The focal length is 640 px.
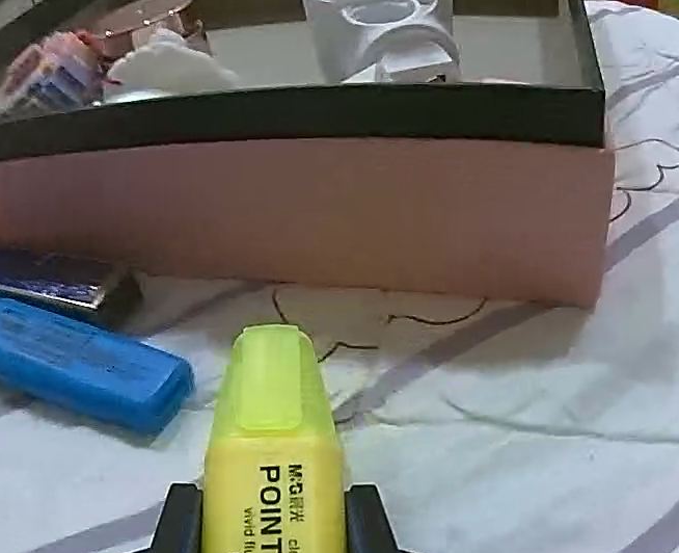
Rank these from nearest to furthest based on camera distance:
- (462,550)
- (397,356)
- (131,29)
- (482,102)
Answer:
1. (462,550)
2. (482,102)
3. (397,356)
4. (131,29)

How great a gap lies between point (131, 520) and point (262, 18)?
0.305 metres

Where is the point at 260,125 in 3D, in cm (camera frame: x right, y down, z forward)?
(-1.8, -3.6, 14.9)

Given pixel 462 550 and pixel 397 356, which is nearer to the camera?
pixel 462 550

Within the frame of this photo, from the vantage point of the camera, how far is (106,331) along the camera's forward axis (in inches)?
6.89

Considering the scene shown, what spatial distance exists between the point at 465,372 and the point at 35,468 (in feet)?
0.353

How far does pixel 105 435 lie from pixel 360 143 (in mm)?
93

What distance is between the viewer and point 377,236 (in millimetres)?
161

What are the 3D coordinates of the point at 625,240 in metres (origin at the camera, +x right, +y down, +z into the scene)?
(0.082, -0.012, 0.170)

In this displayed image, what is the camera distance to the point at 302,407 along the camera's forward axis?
0.114m

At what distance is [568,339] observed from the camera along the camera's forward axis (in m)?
0.147

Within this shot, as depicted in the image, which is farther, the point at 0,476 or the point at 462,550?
the point at 0,476

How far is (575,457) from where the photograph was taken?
12.2cm

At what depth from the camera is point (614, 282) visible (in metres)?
0.159

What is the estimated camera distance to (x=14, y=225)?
196 millimetres

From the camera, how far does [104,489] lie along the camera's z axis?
13.4cm

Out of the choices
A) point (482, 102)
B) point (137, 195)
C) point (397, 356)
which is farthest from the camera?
point (137, 195)

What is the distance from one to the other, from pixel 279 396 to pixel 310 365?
1.5cm

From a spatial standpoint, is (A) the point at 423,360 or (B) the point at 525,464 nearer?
(B) the point at 525,464

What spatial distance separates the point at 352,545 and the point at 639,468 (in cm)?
6.4

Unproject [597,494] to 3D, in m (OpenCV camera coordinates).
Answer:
(0.052, 0.041, 0.114)

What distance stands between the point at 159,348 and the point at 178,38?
0.371ft

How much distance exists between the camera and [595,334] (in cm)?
14.7
